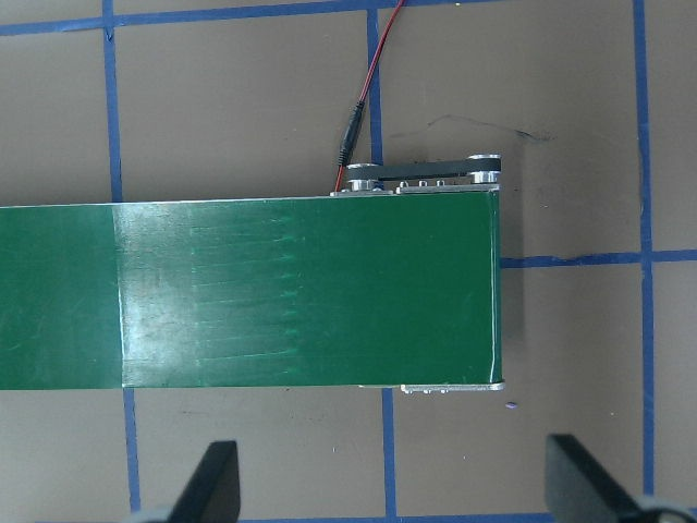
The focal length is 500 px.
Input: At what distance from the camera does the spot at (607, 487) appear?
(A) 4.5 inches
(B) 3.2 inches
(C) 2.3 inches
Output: A
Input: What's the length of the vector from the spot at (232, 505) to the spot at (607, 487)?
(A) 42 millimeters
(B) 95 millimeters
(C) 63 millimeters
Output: B
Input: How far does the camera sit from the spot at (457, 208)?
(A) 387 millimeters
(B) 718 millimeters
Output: A
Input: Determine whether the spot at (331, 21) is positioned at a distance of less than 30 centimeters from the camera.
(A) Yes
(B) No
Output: B
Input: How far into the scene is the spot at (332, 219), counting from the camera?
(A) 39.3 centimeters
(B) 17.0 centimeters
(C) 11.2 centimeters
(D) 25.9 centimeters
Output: A
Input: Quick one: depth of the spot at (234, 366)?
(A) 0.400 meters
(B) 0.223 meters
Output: A
